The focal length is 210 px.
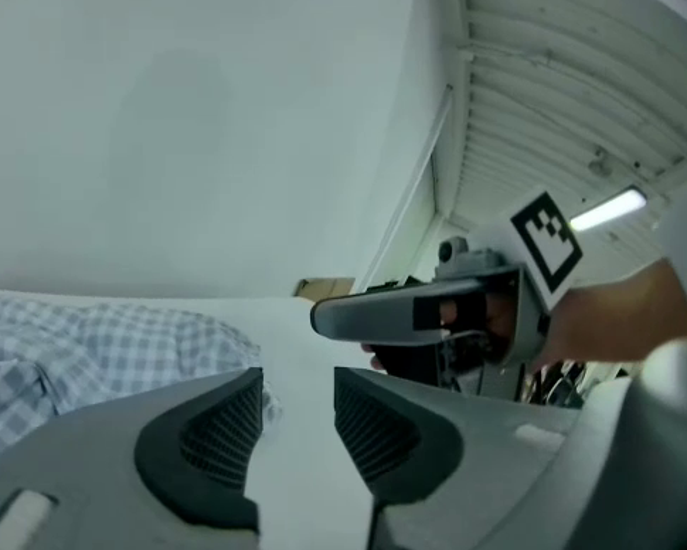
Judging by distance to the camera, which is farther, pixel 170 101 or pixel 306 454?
pixel 170 101

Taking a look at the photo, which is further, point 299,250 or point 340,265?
point 340,265

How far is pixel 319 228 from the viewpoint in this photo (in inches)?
30.88

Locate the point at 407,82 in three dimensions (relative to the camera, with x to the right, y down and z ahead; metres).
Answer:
(0.340, -0.897, 0.802)

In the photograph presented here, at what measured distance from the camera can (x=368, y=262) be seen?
5.062 ft

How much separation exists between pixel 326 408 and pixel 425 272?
4.77m

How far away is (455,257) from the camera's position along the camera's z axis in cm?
16.3

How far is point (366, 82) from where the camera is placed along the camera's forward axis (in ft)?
1.91

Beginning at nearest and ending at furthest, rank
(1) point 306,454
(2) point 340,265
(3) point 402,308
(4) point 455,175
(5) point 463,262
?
1. (3) point 402,308
2. (5) point 463,262
3. (1) point 306,454
4. (2) point 340,265
5. (4) point 455,175

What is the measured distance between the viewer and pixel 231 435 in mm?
67

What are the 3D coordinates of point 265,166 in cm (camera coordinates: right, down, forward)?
(-17.9, -26.0, 45.0)

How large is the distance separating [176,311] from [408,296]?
0.31 metres

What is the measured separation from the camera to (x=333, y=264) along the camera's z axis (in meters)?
1.04

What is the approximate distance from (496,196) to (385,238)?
2842 millimetres

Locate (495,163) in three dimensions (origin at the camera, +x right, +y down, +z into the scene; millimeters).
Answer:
(2015, -1391, 2366)

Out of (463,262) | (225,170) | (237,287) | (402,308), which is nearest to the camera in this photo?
(402,308)

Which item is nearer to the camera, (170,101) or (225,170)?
(170,101)

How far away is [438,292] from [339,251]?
92.0 cm

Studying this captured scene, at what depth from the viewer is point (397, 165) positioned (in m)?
1.16

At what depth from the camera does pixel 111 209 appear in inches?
8.34

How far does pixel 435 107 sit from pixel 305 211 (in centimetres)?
147.5

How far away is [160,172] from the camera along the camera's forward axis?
0.26 m

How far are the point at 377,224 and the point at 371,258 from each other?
12.06 inches
